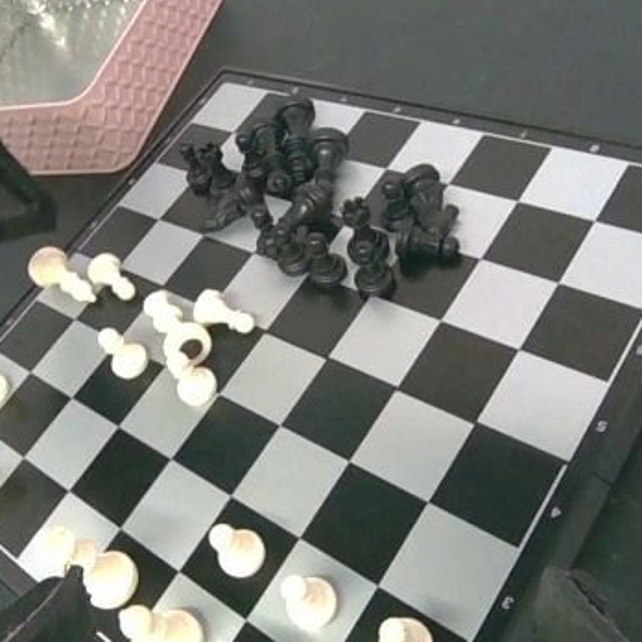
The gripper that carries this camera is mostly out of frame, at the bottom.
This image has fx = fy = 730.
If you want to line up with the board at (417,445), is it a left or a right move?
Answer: Right
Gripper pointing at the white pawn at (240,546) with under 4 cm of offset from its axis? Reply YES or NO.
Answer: NO
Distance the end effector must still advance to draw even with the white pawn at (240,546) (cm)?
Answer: 11.7 cm
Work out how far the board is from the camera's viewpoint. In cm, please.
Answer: 24.7 cm
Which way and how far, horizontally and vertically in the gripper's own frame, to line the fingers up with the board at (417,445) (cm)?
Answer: Right: 3.7 cm / down: 6.2 cm
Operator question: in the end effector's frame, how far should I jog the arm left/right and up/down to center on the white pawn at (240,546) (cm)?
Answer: Left: 2.2 cm / down: 8.7 cm
